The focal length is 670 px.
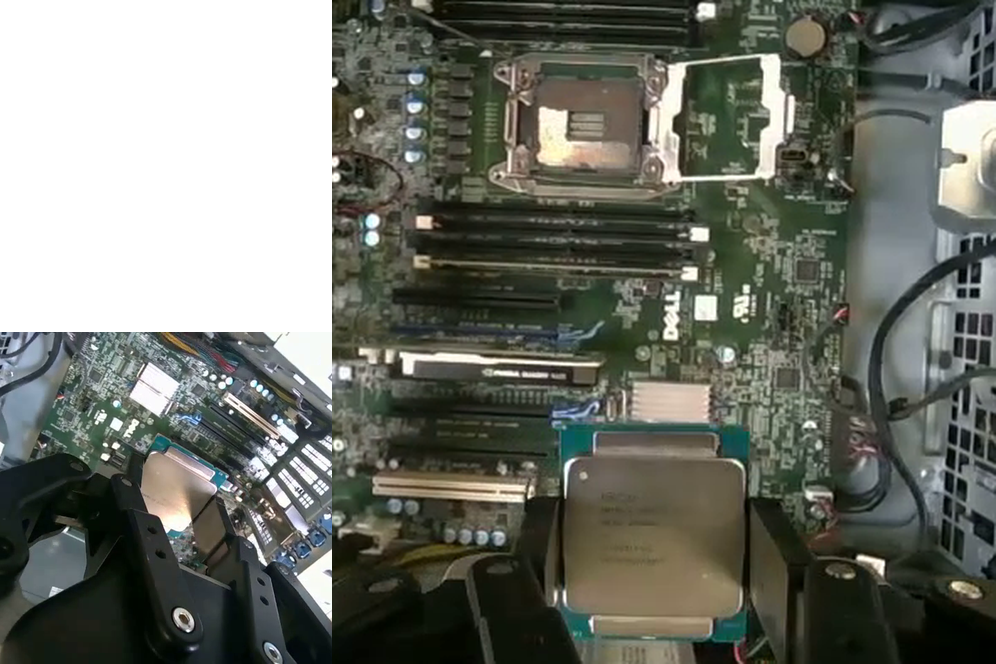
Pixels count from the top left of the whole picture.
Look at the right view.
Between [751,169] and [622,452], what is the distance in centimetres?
24.1

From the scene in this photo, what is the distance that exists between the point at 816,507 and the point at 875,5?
0.281 m

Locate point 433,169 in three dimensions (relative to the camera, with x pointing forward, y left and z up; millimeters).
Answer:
(349, 125, 88)

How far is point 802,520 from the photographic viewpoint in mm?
376

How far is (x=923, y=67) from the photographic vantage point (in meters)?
0.386

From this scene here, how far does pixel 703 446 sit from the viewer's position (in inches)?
6.53

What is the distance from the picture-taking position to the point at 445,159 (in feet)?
1.136

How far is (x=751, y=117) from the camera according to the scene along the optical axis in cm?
36.2

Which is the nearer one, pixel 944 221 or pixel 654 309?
pixel 944 221

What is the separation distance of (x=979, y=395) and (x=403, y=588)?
32.6cm

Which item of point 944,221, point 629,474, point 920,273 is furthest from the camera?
point 920,273

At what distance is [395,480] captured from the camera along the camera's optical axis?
344mm

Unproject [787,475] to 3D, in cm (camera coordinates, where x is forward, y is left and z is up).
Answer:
(37.5, -6.7, -7.9)

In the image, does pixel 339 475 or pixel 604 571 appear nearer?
pixel 604 571

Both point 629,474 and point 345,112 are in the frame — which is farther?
point 345,112

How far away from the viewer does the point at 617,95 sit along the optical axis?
353 mm

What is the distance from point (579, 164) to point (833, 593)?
11.40 inches

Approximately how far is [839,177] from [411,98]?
23.4 cm

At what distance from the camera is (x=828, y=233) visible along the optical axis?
36.9cm

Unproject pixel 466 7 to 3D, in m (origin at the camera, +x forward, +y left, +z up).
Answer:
(0.345, 0.106, 0.174)

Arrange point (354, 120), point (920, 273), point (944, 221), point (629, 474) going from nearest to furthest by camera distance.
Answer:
point (629, 474) → point (944, 221) → point (354, 120) → point (920, 273)

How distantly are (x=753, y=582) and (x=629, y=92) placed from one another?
274 mm

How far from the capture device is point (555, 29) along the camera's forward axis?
348mm
